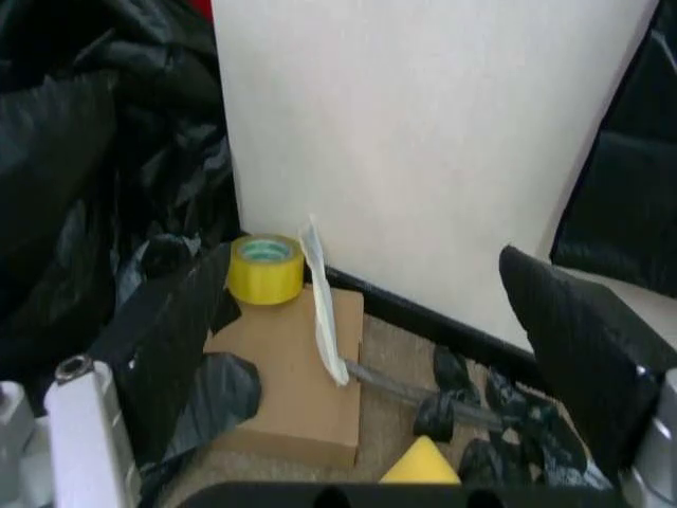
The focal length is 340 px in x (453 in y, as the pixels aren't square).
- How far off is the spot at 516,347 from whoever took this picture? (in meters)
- 0.516 meters.
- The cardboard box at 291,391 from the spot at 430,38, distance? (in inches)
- approx 14.0 inches
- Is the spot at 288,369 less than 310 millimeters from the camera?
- No.
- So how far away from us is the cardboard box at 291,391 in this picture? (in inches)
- It's about 17.7 inches away.
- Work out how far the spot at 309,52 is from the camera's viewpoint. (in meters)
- About 0.420 meters.
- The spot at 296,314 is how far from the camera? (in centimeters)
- The depth is 51.8 centimeters.
